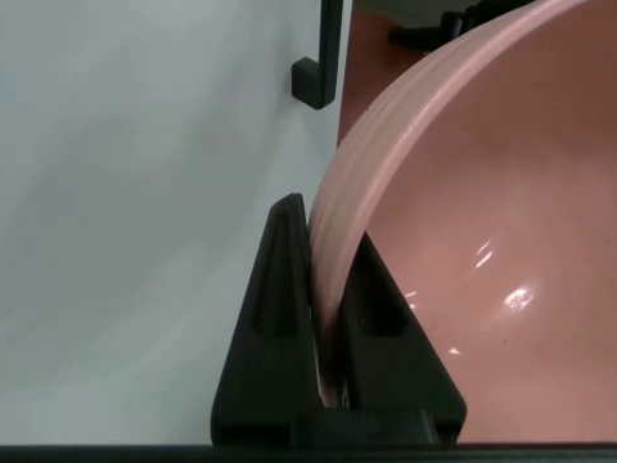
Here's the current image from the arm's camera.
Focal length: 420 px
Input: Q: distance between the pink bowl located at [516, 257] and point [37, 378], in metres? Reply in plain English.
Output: It's about 0.218 meters.
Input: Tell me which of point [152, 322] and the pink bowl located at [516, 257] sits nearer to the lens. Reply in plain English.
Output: The pink bowl located at [516, 257], I think.
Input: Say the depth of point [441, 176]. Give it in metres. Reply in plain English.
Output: I'd say 0.140 meters.
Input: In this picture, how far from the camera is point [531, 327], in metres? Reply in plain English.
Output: About 0.157 meters.
